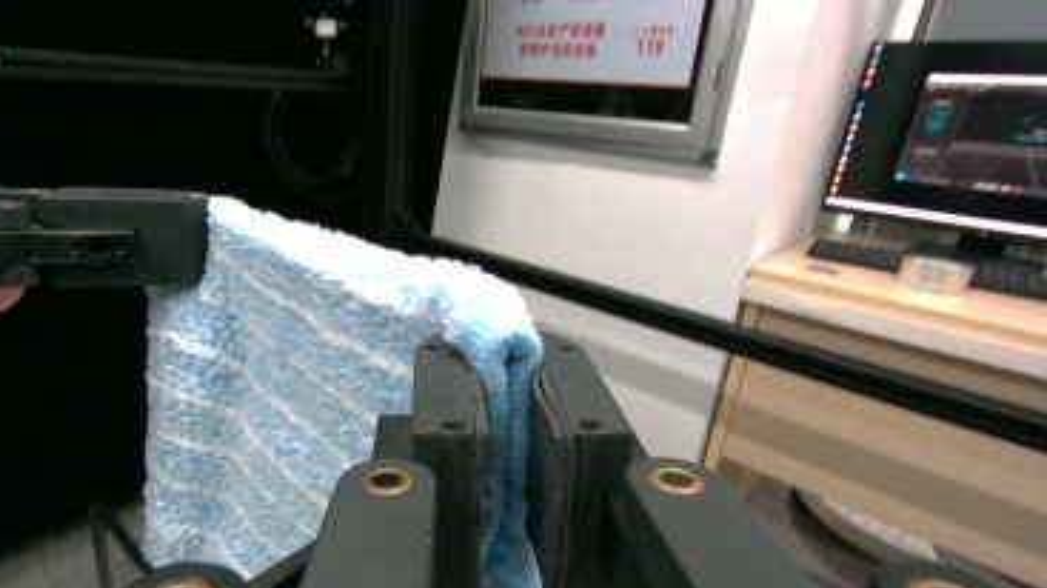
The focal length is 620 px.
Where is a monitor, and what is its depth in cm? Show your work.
Pixel: (940, 164)
Opposite edges: (935, 44), (935, 226)
Span in the image = 226 - 44 = 182 px
Actual span ≈ 36.1 cm
Depth = focal length * actual span / span in the image = 620 * 36.1 / 182 = 123.0 cm
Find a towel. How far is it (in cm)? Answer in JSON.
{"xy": [283, 341], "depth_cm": 15.9}
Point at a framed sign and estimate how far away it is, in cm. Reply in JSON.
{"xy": [594, 69], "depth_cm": 125.6}
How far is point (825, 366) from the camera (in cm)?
84.6
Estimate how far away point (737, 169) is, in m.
1.139
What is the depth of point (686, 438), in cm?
134.1
